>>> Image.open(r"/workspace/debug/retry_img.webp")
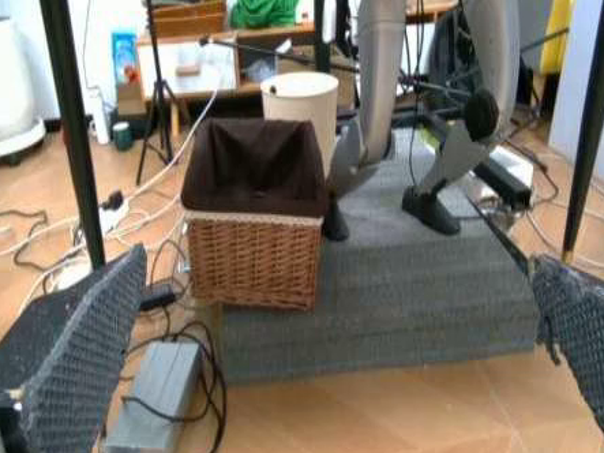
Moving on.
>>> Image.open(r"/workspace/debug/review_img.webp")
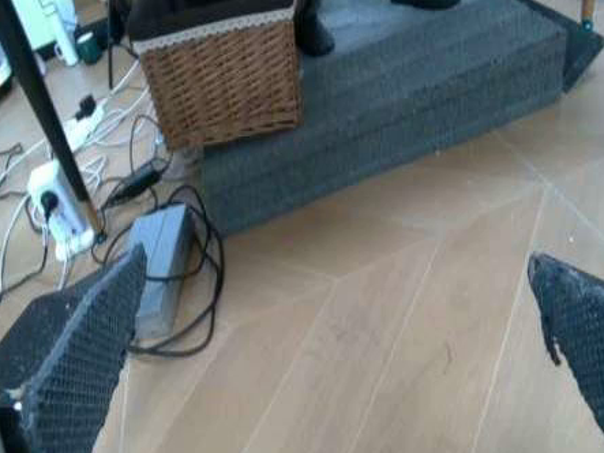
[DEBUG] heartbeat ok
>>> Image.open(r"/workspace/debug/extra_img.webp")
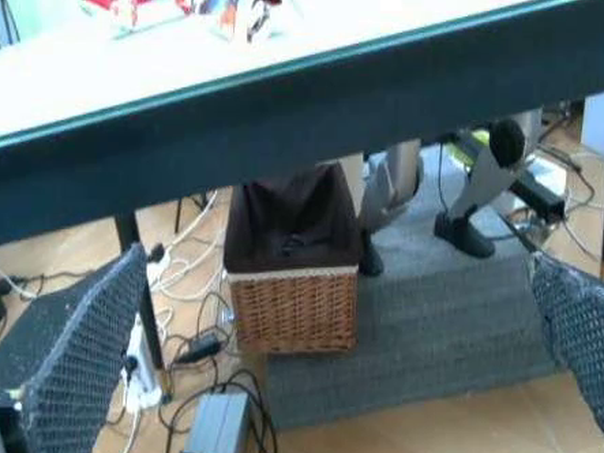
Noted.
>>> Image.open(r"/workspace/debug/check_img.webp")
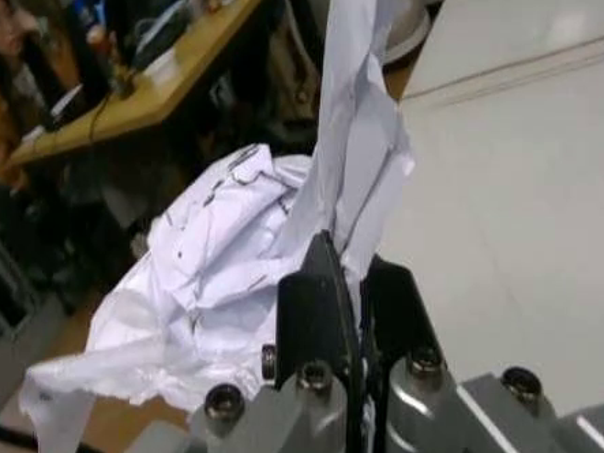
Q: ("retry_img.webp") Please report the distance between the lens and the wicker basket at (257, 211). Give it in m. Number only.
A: 0.94
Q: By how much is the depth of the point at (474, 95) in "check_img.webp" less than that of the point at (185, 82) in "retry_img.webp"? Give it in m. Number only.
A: 1.73
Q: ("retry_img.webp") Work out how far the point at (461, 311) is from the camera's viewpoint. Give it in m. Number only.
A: 1.02
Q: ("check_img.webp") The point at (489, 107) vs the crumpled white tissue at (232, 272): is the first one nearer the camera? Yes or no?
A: No
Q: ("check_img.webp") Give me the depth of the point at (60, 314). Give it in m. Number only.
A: 2.33
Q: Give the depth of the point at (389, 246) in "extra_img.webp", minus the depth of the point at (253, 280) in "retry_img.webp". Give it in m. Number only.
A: 0.39
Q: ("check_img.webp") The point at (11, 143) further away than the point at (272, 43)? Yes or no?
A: No
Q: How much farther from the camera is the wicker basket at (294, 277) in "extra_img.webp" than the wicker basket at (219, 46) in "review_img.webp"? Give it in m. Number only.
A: 0.17
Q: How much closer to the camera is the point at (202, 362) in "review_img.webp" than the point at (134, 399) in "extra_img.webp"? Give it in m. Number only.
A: 0.46
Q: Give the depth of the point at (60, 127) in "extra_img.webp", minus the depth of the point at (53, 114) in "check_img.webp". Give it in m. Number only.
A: -1.39
